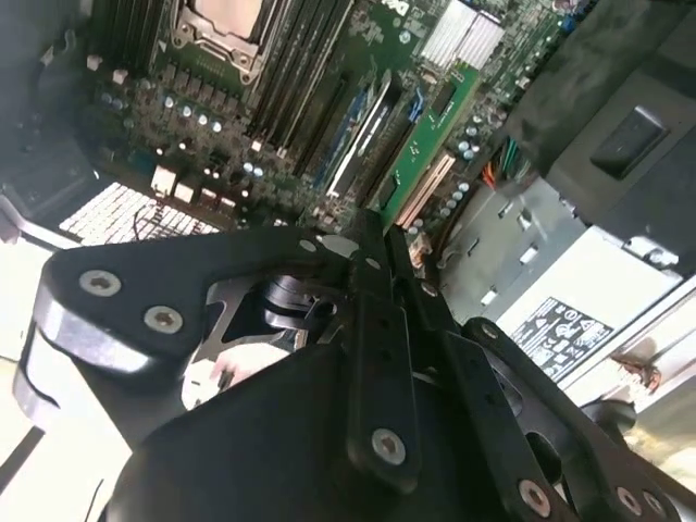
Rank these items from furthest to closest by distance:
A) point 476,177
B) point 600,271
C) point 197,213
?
1. point 197,213
2. point 476,177
3. point 600,271

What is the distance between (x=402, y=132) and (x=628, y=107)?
168 mm

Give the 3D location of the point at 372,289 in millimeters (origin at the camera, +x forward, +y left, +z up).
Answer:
(110, -7, -8)

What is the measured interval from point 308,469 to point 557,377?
0.268 m

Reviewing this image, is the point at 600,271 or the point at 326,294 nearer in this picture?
the point at 326,294

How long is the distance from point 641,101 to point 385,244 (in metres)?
0.153

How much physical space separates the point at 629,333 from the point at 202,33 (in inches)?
13.85

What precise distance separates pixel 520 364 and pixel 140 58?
352 millimetres

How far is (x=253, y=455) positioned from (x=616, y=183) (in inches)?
8.62

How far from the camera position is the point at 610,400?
0.524 metres

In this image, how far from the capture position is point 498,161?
0.329 m

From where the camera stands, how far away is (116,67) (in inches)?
12.88

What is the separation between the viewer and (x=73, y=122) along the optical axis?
14.06 inches

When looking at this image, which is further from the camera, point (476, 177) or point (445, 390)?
point (476, 177)

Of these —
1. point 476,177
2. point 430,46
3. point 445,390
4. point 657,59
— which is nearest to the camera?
point 445,390

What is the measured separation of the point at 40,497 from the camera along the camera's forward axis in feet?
4.654

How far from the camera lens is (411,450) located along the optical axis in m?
0.066

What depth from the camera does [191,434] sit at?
6.1cm

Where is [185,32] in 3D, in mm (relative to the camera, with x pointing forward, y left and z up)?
(314, 118, 166)

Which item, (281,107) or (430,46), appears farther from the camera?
(281,107)

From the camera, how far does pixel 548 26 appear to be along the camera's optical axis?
0.299 metres

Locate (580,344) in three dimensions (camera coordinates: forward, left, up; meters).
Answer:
(0.267, -0.146, -0.054)

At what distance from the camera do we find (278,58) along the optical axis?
322 mm
